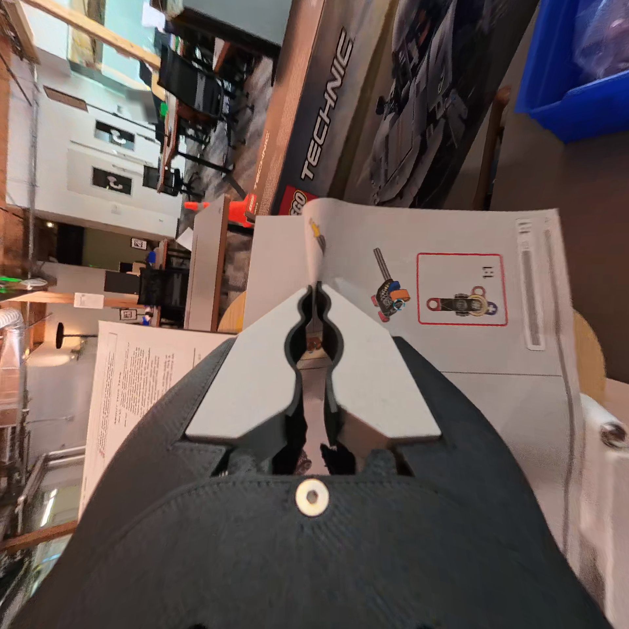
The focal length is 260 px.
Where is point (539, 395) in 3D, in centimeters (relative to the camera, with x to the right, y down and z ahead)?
(12.3, 4.4, 14.4)

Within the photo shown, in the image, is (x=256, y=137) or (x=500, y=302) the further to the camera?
(x=256, y=137)

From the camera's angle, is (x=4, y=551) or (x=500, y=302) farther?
(x=4, y=551)

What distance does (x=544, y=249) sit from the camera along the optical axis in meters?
0.153

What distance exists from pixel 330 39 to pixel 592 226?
0.999 ft

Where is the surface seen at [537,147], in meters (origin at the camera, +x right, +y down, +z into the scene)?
(0.257, -0.193, 0.304)

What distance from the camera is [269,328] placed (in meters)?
0.100

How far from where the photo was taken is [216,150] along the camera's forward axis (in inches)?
181.30

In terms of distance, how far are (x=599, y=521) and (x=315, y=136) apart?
1.082ft

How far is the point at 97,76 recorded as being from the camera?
4.848m

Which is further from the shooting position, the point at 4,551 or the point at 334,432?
the point at 4,551

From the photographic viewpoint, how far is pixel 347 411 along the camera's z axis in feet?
0.226

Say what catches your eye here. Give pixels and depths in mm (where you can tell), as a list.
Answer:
- blue bin [575, 70]
- printed sheet [136, 374]: 225 mm
- instruction page [442, 340]: 157 mm

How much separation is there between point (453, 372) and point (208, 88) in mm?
4184

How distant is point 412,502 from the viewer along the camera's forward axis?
0.159ft

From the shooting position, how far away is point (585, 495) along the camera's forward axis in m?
0.132

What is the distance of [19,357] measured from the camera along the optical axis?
4.788 meters

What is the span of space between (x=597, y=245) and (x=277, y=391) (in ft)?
1.165
